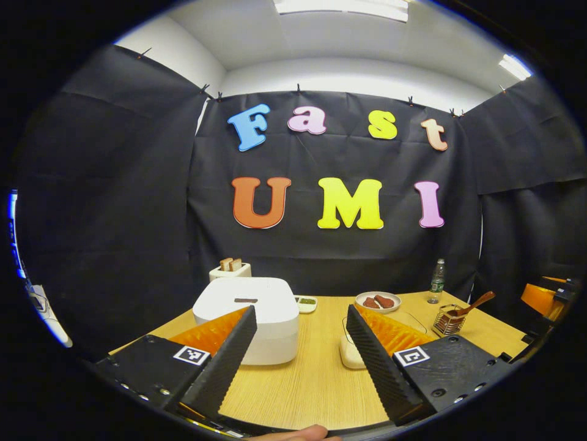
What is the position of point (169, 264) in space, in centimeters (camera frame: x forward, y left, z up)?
(82.9, 64.3, -24.5)

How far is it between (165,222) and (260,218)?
1.669ft

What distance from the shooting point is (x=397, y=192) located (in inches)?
37.05

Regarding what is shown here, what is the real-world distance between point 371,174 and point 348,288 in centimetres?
70.4

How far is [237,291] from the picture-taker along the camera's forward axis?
448 millimetres

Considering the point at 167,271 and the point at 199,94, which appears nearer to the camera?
the point at 167,271

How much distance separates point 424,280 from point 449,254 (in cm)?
24.1

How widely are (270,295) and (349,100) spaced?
125.6 cm

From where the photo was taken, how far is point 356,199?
3.197 feet

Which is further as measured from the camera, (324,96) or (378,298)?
(324,96)

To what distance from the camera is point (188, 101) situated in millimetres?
868

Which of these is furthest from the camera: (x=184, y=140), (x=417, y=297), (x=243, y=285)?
(x=184, y=140)

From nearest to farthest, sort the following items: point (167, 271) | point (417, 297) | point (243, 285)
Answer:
point (243, 285)
point (417, 297)
point (167, 271)

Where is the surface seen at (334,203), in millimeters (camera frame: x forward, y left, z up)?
(985, -208, 99)

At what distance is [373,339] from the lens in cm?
8.2

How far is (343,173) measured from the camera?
0.99m

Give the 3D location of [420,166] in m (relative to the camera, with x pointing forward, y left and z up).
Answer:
(0.915, -0.729, 0.366)

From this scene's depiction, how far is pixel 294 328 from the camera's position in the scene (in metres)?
0.34

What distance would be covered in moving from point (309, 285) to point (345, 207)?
49.7cm

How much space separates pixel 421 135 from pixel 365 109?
397 mm

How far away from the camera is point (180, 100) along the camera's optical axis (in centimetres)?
81.6

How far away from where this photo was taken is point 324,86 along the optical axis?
1004mm

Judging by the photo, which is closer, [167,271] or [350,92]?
[167,271]
